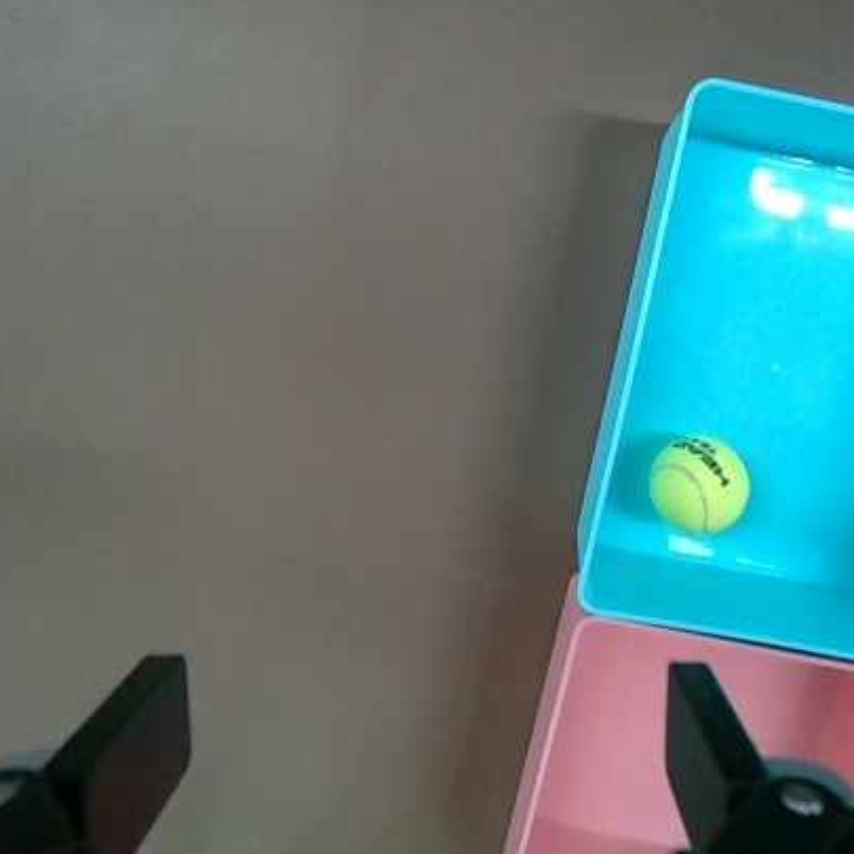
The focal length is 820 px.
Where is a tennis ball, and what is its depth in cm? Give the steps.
Location: (701, 479)
Edge pixels: (650, 484), (749, 484)
Span in pixels = 749 - 650 = 99 px
True span ≈ 6.4 cm
Depth = focal length · true span / span in pixels = 820 · 6.4 / 99 = 53.0 cm
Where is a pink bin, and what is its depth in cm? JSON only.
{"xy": [597, 821], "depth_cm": 63.4}
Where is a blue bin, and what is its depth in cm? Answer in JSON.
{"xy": [850, 279], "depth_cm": 57.1}
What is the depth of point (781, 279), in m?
0.571
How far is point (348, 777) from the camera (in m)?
0.630
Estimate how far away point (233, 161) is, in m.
0.558
